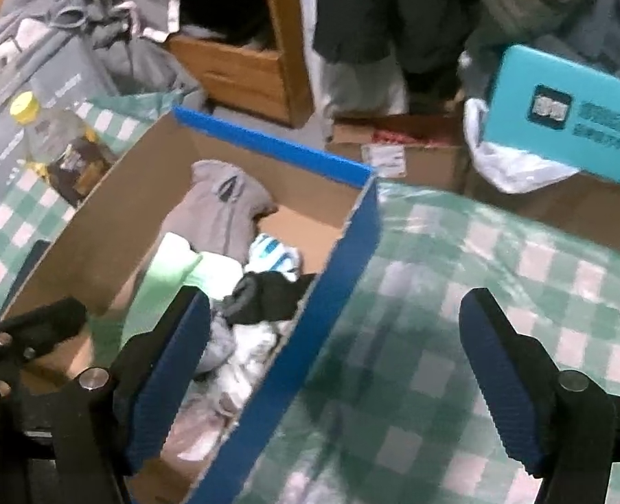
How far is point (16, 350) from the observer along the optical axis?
4.95 inches

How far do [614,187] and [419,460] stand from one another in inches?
17.61

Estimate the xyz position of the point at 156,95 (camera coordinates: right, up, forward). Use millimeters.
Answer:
(-271, 261, 664)

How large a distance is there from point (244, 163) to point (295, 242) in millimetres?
93

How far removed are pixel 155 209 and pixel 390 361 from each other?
0.919ft

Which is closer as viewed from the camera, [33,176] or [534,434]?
[534,434]

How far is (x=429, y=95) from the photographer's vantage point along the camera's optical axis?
2.771ft

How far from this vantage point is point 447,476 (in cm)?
30.1

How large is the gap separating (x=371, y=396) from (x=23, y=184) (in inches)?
21.96

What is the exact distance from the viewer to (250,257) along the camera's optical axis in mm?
367

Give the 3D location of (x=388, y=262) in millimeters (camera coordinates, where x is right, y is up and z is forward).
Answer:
(72, -11, 391)

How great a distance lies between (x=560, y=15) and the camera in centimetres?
36.9

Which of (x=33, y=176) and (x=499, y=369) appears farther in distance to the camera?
(x=33, y=176)

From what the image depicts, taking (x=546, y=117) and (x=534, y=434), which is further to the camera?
(x=546, y=117)

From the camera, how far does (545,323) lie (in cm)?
34.7

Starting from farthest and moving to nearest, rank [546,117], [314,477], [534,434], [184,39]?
[184,39] → [546,117] → [314,477] → [534,434]

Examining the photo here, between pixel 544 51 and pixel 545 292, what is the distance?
286mm

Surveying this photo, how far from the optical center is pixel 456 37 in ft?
1.696

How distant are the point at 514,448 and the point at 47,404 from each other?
9.9 cm

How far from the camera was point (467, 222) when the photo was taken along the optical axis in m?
0.391

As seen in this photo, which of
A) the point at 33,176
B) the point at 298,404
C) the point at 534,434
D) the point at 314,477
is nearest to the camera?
the point at 534,434

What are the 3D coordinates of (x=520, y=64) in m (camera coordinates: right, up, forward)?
(0.251, 0.217, 0.424)

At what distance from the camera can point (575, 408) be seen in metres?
0.067
